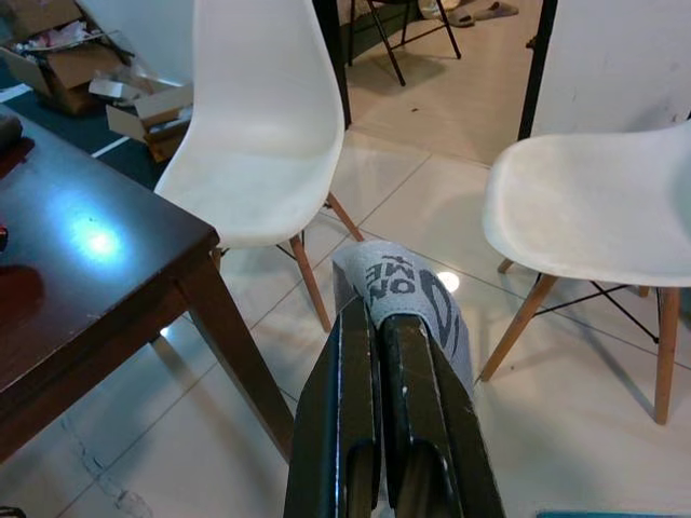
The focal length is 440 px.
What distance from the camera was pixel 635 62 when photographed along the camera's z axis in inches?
39.37

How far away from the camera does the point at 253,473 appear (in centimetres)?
92.1

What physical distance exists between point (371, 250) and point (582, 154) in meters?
0.940

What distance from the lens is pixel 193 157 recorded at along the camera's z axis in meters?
1.061

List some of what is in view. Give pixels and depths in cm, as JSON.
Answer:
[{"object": "grey cloth", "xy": [405, 297], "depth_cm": 9.5}]

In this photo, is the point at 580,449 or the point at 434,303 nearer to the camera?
the point at 434,303

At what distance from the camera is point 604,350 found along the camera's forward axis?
3.357ft

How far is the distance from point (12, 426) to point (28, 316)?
87 millimetres

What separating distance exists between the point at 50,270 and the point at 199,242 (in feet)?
0.471

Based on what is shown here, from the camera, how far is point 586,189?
0.858 meters

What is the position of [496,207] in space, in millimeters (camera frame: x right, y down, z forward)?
(273, -96, 836)

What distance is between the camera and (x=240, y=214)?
92.5cm

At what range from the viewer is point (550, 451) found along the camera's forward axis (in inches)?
34.73

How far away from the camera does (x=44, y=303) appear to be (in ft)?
1.234

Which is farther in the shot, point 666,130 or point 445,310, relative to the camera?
point 666,130

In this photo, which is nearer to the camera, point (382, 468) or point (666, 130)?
point (382, 468)

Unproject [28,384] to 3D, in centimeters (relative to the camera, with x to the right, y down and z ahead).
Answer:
(-24.4, 9.5, 33.0)

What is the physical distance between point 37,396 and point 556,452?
892mm
